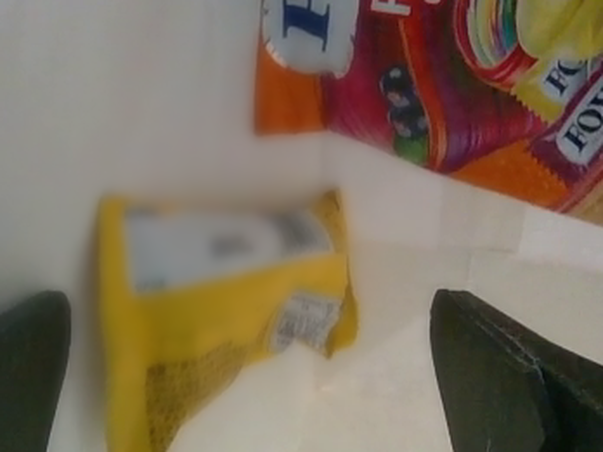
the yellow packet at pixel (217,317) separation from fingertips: 0.04 m
